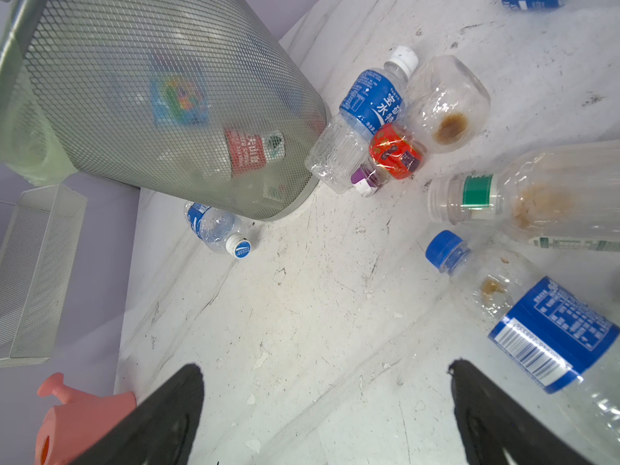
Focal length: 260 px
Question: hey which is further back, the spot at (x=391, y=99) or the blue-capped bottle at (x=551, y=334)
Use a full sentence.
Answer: Given the spot at (x=391, y=99) and the blue-capped bottle at (x=551, y=334), the farther one from the lens is the spot at (x=391, y=99).

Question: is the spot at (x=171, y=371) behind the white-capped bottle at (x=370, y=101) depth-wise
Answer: yep

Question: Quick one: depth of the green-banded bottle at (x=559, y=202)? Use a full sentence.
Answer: The green-banded bottle at (x=559, y=202) lies at roughly 0.166 m from the camera.

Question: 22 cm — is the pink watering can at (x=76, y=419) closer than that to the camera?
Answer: nope

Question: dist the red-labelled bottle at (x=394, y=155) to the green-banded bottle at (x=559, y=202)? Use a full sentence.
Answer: The vector from the red-labelled bottle at (x=394, y=155) to the green-banded bottle at (x=559, y=202) has a length of 0.131 m.

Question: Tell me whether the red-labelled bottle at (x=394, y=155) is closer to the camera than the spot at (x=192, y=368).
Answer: nope

